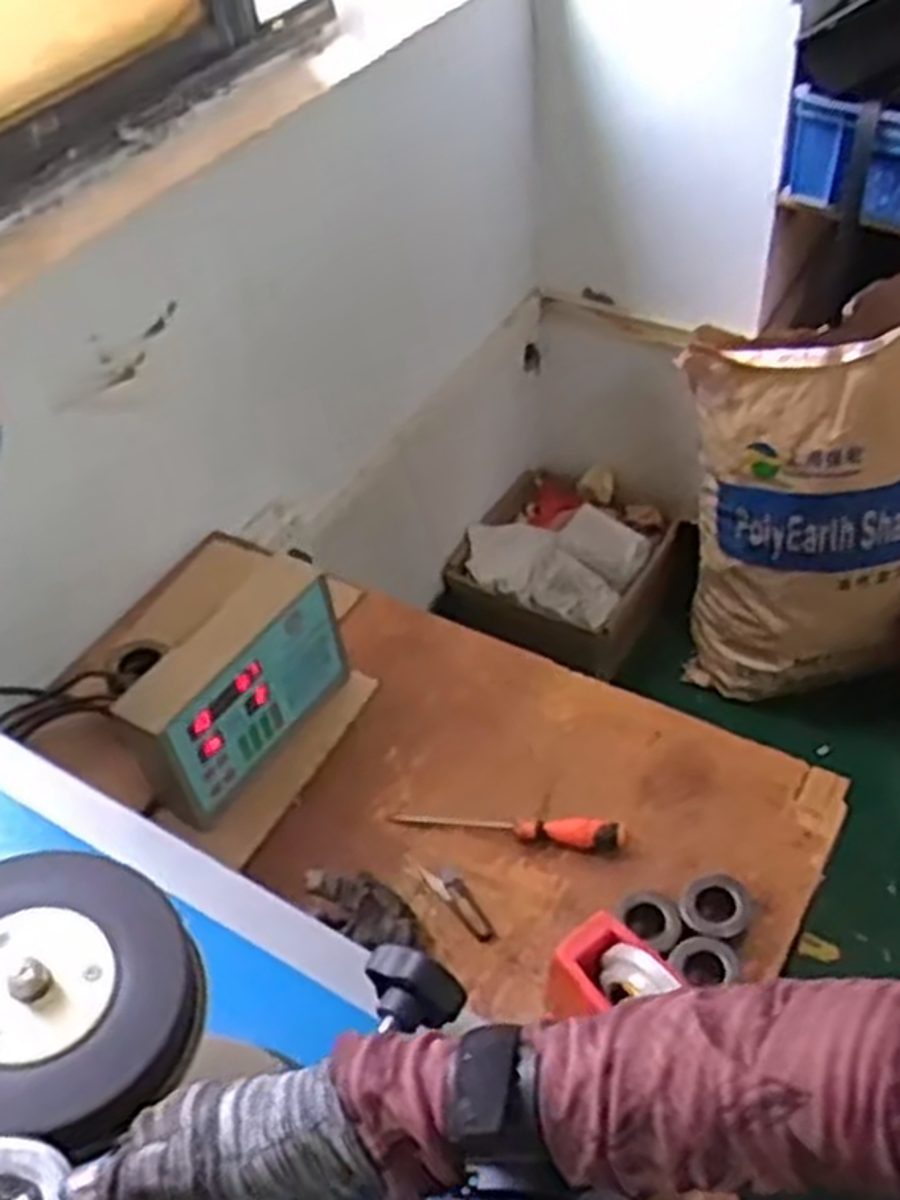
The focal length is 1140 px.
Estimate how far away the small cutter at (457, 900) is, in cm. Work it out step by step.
Edge pixels: (419, 866), (490, 942)
Physical span across the line of sight ≈ 9.3 cm
Apparent span = √((490 - 419)² + (942 - 866)²) = 104 px
Depth = focal length × physical span / apparent span = 1140 × 9.3 / 104 = 101.9 cm
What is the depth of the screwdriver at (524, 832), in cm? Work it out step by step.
Edge pixels: (396, 815), (620, 849)
Physical span across the line of sight ≈ 21.0 cm
Apparent span = √((620 - 396)² + (849 - 815)²) = 227 px
Depth = focal length × physical span / apparent span = 1140 × 21.0 / 227 = 105.5 cm
